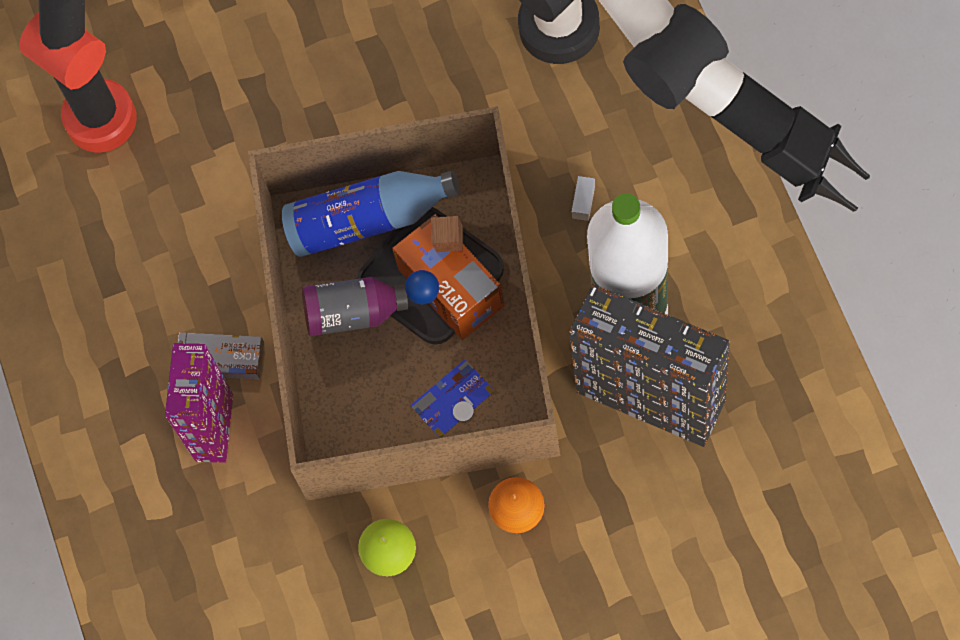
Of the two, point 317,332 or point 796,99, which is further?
point 796,99

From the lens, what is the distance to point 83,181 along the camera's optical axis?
279.7 centimetres

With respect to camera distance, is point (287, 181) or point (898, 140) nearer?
point (287, 181)

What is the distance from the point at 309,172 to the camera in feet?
8.935

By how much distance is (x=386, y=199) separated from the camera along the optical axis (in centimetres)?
264.7

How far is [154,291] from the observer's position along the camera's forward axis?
273.6cm

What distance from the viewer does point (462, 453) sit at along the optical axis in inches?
100.60

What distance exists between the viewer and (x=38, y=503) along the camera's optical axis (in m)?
3.477

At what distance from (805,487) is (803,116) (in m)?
0.435

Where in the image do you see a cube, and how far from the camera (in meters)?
(447, 234), 2.612 meters

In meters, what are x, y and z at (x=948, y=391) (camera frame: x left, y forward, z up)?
(-0.712, 3.425, -0.109)

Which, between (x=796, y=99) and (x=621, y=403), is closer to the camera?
(x=621, y=403)

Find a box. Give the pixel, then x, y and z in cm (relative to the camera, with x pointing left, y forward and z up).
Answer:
(649, 364), at (-18.3, 243.2, -4.8)

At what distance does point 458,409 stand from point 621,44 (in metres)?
0.517

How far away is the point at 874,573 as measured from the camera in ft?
8.342

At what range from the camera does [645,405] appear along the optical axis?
8.427ft

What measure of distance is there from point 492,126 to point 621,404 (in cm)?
36.9

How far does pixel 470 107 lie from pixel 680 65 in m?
0.473

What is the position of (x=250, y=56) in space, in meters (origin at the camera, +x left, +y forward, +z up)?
(0.289, 2.841, 0.332)
